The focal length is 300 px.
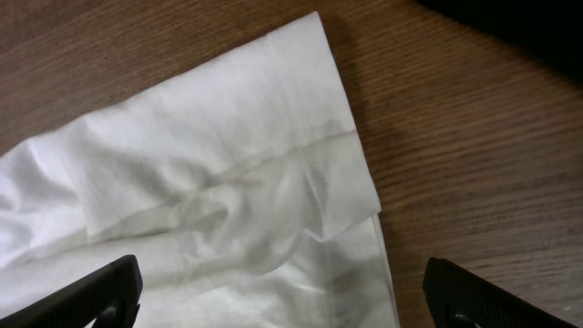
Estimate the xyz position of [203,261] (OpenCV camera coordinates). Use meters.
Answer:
(-0.046, 0.053, 0.158)

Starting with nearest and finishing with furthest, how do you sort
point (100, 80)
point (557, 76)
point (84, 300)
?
point (84, 300) → point (557, 76) → point (100, 80)

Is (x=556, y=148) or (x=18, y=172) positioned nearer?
(x=556, y=148)

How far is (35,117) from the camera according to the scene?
174 millimetres

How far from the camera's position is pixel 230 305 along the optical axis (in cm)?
15.6

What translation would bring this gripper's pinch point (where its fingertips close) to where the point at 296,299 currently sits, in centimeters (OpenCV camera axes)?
(0.4, 3.3, 5.3)

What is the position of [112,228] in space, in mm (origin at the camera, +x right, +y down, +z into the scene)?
(-101, 37, 169)

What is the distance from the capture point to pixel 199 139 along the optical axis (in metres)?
0.15

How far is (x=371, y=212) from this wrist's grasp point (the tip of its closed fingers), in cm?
5.8

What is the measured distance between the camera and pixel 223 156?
5.91 inches

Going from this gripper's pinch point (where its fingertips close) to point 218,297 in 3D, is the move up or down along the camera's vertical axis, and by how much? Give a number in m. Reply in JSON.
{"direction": "down", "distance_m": 0.037}

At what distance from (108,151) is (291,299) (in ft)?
0.42

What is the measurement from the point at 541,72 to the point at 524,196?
51 millimetres

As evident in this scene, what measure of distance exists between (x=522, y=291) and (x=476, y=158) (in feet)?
0.20

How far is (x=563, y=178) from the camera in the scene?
0.12 m

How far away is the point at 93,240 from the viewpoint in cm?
17.2

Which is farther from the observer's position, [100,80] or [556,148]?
[100,80]

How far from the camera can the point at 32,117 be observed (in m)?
0.17

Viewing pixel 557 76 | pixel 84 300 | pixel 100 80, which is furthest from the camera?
pixel 100 80

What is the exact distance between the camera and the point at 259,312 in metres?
0.15

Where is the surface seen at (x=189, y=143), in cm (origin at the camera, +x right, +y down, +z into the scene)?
(-5.1, -1.0, 15.4)

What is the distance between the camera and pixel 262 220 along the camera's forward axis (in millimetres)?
149

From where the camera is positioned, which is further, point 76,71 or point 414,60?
point 76,71

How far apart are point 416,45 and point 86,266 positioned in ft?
0.70

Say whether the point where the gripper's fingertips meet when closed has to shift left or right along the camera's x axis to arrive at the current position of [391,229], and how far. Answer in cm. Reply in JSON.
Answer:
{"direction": "right", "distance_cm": 4.7}

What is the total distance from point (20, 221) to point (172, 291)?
11.1cm

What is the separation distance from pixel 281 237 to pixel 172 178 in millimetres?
66
